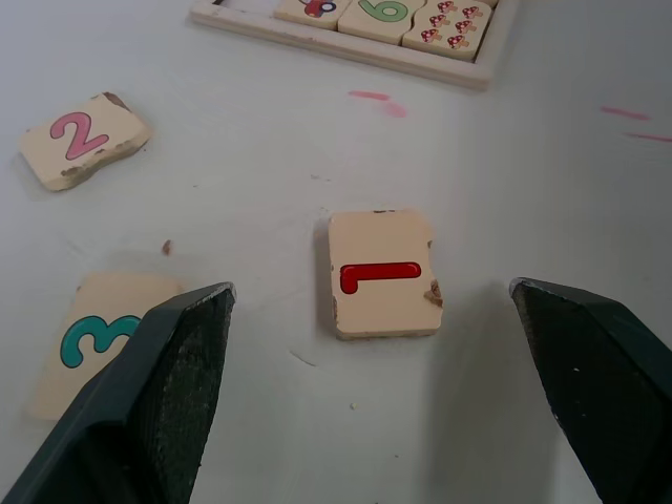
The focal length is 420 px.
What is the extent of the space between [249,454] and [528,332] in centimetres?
6.9

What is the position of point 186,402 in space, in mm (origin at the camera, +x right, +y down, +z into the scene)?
(-26, 26, 72)

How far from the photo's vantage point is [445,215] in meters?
0.121

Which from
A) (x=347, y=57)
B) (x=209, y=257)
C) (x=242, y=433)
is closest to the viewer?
(x=242, y=433)

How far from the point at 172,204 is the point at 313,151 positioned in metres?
0.046

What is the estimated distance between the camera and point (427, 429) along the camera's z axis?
0.298 ft

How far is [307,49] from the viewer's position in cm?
16.0

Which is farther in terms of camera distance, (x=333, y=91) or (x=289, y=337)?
(x=333, y=91)

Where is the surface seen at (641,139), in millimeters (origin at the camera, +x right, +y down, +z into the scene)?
(101, -37, 136)

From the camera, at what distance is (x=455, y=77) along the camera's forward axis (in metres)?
0.150

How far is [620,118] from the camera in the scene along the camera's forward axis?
0.141 m

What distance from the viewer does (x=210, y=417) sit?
0.089 meters

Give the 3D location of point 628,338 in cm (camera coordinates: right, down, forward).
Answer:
(4.7, 1.4, 6.6)

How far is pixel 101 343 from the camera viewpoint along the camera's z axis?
0.095 metres

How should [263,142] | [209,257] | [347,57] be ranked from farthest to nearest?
[347,57] → [263,142] → [209,257]

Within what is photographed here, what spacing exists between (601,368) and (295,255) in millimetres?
74

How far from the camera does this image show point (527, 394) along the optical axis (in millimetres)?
94

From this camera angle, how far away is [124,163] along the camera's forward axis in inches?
5.17

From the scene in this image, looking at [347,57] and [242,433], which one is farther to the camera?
[347,57]

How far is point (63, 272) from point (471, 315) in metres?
0.109

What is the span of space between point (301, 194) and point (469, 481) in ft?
0.279

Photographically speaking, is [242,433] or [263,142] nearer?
[242,433]

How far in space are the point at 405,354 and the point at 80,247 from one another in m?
0.094
